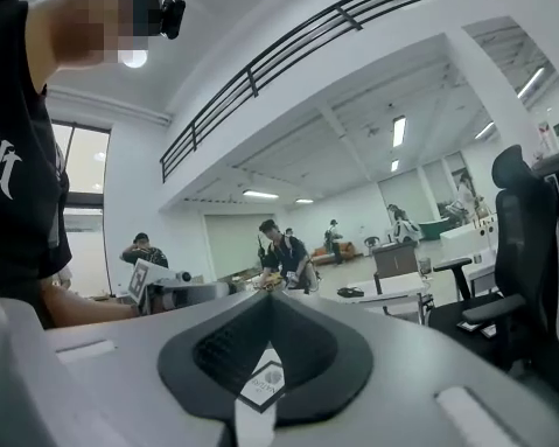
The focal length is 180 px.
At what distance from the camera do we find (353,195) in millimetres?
6413

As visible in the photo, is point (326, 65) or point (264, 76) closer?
point (326, 65)

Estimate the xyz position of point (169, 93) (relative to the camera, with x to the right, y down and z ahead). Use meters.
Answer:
(-2.859, -3.331, 3.355)

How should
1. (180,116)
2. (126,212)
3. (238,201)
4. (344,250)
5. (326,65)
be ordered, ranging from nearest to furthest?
(326,65)
(126,212)
(180,116)
(238,201)
(344,250)

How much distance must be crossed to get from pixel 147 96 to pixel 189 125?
7.829 ft

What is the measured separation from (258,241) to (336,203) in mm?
3345

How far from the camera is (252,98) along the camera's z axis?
2.09 meters

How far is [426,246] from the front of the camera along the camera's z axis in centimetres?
434.8

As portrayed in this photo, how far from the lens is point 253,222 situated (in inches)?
243.39

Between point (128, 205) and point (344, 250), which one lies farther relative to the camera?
point (344, 250)

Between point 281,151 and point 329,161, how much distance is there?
144.1 cm

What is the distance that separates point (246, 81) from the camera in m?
2.14

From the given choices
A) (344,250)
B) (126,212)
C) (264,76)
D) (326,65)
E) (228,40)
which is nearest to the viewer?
(326,65)

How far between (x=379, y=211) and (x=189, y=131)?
6384 mm

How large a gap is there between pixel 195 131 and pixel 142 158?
1.86 meters

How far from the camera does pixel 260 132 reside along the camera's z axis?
1.87 m

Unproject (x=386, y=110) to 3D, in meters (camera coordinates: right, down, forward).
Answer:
(1.765, -1.755, 2.257)

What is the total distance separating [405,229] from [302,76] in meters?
3.09

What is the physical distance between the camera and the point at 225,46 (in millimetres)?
2389

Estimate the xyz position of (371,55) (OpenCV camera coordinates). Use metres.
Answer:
(0.887, -1.499, 1.097)

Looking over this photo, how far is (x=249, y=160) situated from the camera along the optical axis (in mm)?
3029

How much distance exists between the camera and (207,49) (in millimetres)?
2442

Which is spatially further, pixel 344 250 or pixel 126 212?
pixel 344 250
